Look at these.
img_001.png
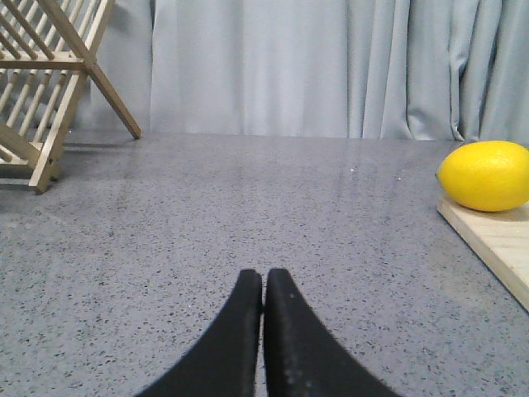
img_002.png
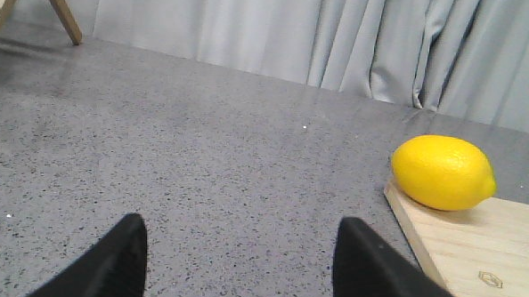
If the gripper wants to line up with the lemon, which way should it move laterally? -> right
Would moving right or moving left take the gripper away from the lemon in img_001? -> left
